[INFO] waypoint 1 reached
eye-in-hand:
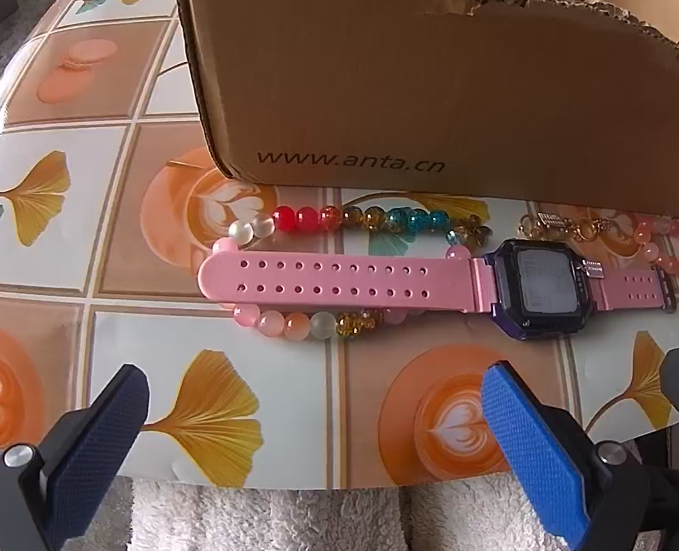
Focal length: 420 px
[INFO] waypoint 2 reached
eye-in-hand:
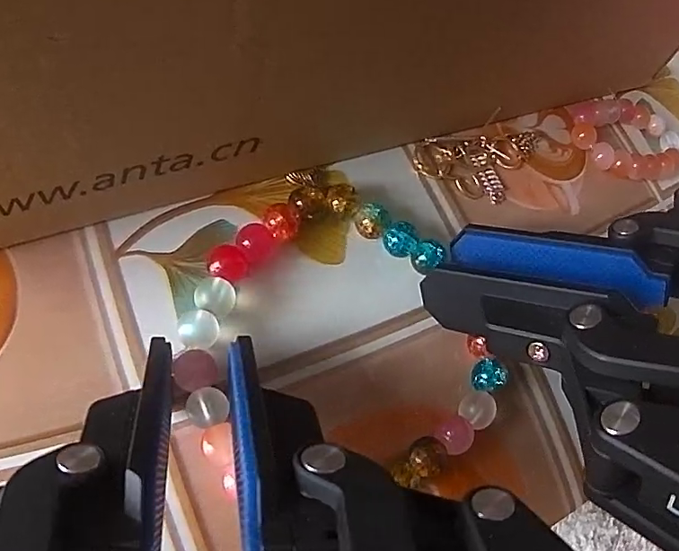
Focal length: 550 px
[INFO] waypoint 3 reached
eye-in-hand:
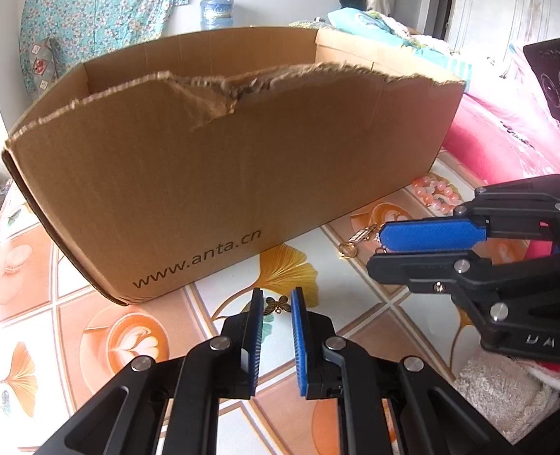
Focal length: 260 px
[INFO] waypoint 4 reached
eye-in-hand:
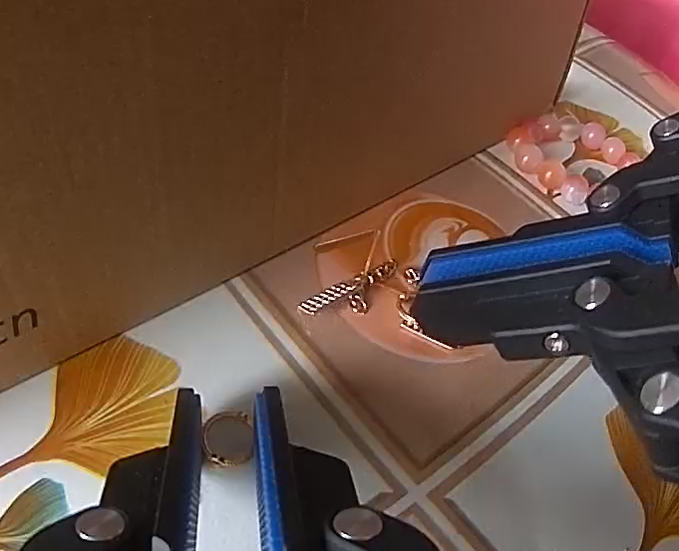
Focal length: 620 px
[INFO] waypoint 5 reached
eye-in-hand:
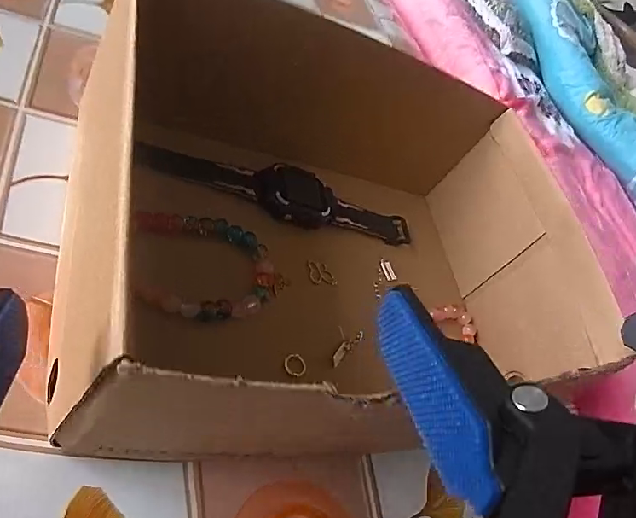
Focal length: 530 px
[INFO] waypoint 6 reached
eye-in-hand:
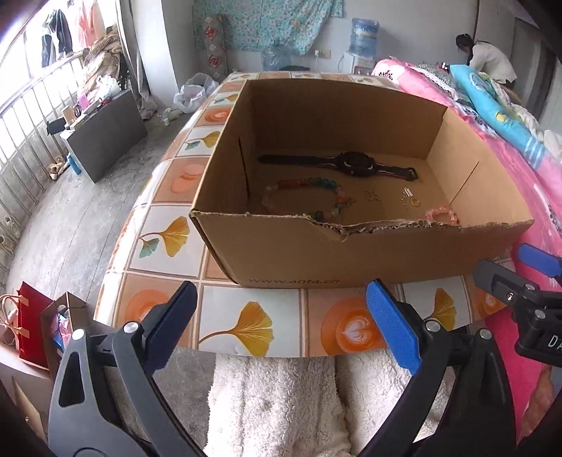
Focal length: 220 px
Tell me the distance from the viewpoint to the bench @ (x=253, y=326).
About 6.8 inches.
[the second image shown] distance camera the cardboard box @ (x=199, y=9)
About 3.5 inches.
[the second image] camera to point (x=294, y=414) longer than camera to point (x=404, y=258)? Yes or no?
No.
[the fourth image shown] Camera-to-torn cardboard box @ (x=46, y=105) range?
About 3.4 inches.
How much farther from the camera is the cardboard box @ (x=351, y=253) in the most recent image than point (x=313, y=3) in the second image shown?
1.0 inches.
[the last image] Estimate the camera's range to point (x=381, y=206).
About 9.8 inches.
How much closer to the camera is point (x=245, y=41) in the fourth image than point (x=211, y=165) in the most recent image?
0.8 inches.
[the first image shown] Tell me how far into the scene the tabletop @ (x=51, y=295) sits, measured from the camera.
About 5.8 inches.
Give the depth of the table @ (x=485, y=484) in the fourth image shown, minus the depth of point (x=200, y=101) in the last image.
-47.8 inches.
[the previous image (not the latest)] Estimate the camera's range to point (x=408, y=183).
About 17.1 inches.
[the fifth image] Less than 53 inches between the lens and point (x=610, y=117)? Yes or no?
Yes.
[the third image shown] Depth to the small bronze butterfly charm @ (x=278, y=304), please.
About 5.4 inches.
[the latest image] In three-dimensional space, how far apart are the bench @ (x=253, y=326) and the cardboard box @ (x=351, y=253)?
About 4.3 inches.
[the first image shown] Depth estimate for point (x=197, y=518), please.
About 5.7 inches.
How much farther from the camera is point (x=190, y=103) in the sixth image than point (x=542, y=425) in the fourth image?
46.4 inches.
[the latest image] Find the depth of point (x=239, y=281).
About 7.2 inches.
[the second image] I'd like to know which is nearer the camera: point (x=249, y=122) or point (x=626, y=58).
Point (x=249, y=122).
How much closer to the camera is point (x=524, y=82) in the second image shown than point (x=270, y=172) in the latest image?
4.6 inches.
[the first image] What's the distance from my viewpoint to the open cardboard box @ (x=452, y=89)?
About 4.9 inches.
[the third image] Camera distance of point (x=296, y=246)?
About 6.5 inches.
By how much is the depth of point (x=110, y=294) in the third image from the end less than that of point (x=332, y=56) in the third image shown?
5.7 inches.
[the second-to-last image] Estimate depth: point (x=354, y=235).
About 14.6 inches.
